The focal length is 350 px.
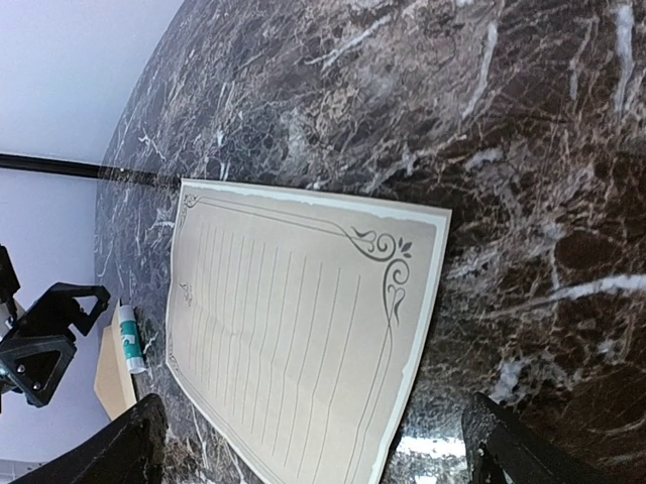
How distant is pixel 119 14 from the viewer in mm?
420

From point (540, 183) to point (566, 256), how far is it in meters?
0.025

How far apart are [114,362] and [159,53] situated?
52.5cm

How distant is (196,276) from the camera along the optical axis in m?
0.262

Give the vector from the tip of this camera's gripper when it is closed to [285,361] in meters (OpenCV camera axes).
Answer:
(-0.016, 0.012, 0.086)

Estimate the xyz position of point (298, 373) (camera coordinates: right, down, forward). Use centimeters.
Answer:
(-0.8, 6.7, 17.0)

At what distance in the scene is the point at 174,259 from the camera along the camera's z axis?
0.997ft

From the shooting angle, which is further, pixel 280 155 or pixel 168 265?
pixel 168 265

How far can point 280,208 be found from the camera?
188mm

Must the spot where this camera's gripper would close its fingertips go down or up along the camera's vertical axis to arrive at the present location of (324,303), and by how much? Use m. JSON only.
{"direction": "up", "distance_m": 0.024}

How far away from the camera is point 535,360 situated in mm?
90

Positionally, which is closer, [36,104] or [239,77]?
[239,77]

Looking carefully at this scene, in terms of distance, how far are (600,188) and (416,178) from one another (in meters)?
0.069

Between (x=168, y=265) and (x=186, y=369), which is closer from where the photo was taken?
(x=186, y=369)

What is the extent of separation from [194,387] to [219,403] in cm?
4.3

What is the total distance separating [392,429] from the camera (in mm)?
127

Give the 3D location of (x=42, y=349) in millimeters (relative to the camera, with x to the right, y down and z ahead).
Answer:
(-221, 87, 214)

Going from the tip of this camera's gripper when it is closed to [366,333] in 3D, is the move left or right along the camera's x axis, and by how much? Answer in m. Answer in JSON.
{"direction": "right", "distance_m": 0.022}

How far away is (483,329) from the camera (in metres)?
0.105

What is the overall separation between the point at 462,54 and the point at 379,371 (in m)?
0.132

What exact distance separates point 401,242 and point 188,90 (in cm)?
29.8

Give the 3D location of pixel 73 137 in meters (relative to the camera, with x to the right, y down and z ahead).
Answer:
(-0.599, -0.263, 0.692)

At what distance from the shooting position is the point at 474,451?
0.273 ft

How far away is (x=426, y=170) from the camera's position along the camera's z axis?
0.125 m

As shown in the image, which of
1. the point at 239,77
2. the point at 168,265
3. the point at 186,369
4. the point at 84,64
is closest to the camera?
the point at 239,77

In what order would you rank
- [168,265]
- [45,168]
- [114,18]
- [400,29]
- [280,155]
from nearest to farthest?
[400,29], [280,155], [168,265], [114,18], [45,168]

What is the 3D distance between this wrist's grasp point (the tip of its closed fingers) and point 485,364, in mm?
60
